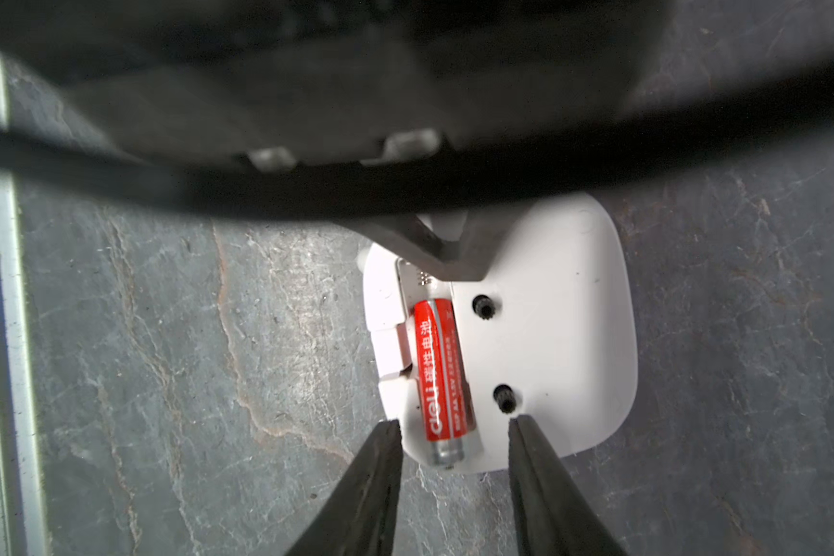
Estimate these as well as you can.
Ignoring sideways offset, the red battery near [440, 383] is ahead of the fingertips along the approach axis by 17 mm.
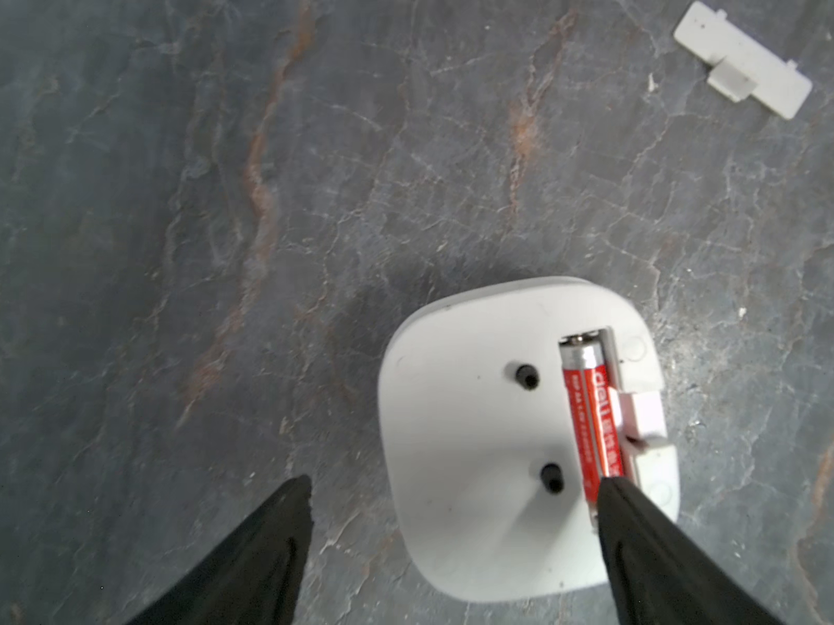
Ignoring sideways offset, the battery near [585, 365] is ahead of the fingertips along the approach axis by 27 mm.
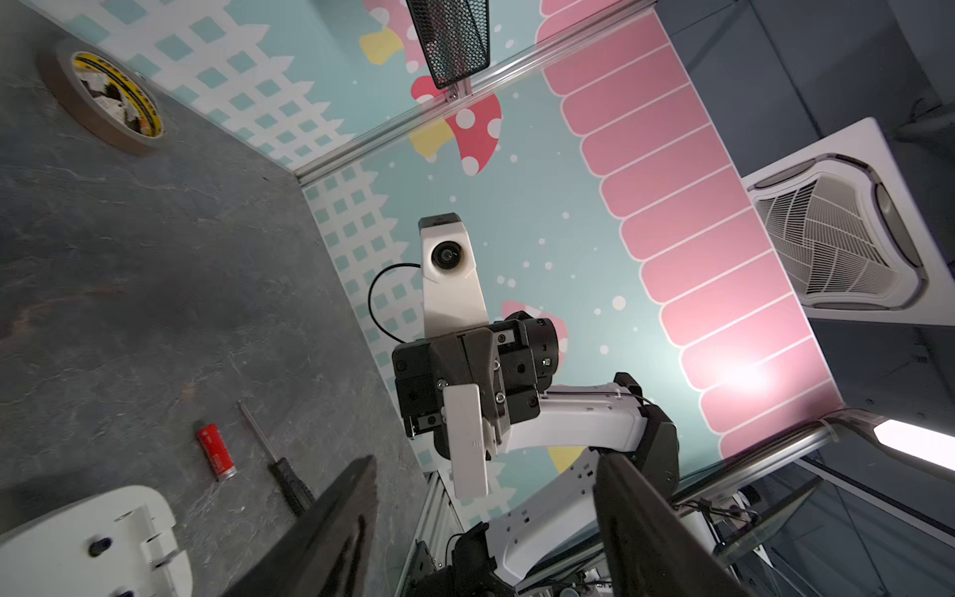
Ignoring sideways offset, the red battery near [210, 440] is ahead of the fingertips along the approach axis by 143 mm.
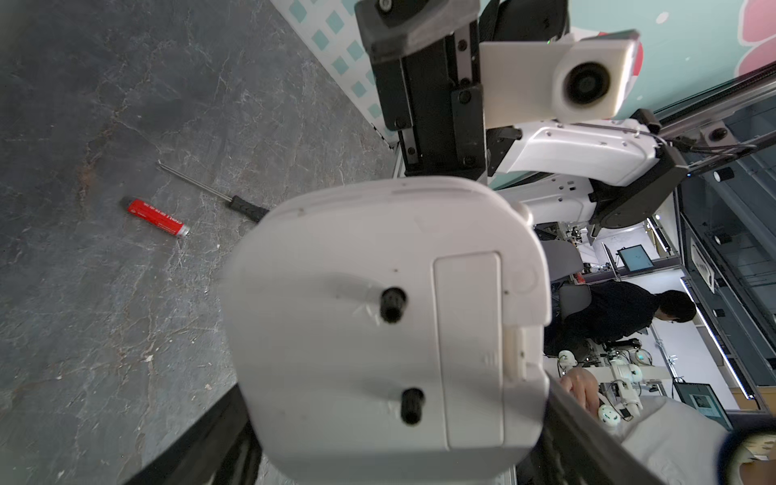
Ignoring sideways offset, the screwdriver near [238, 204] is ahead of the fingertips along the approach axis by 236 mm.
